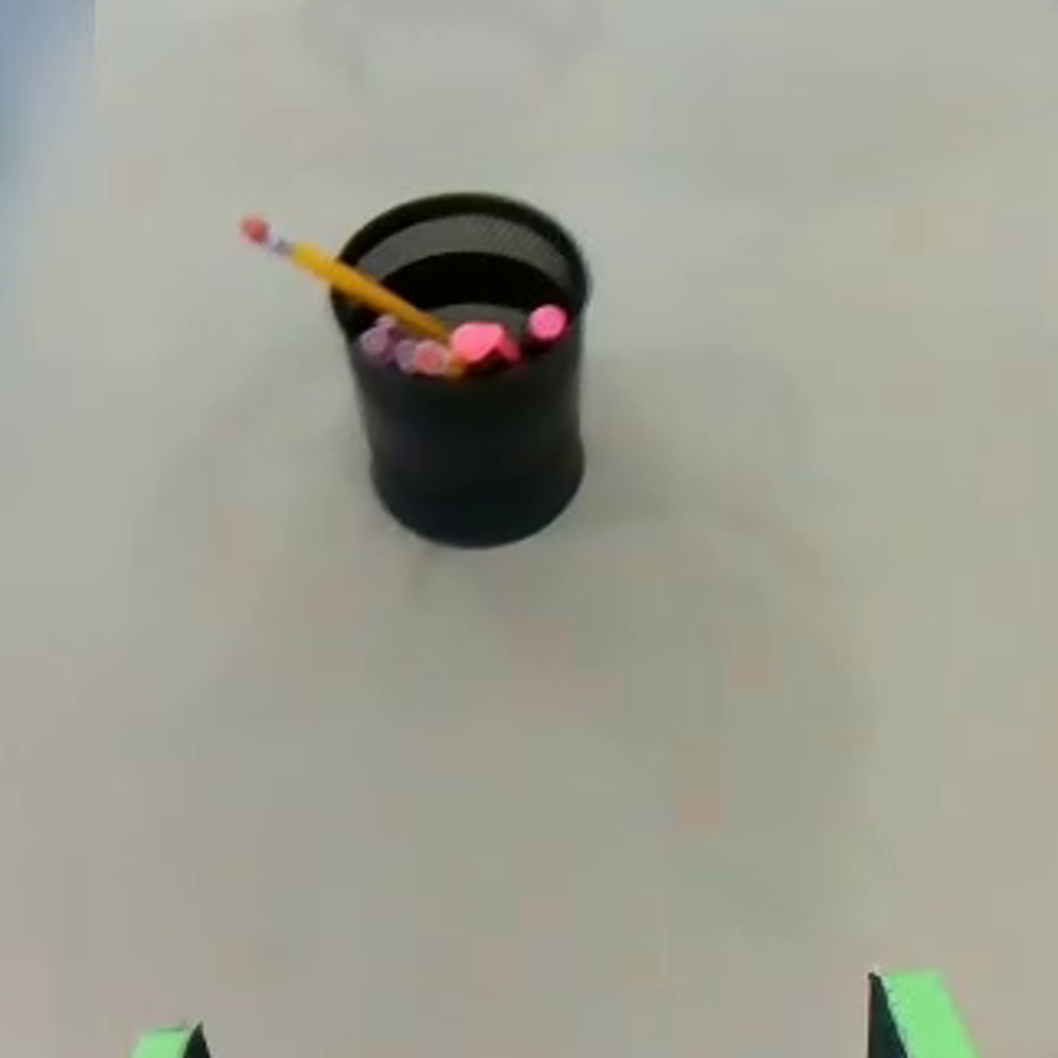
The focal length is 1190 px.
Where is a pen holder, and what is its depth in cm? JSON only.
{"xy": [473, 460], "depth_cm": 38.4}
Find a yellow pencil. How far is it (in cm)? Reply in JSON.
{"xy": [335, 273], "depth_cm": 34.5}
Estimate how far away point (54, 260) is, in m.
0.501
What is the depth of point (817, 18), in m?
0.559
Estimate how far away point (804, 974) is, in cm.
37.2
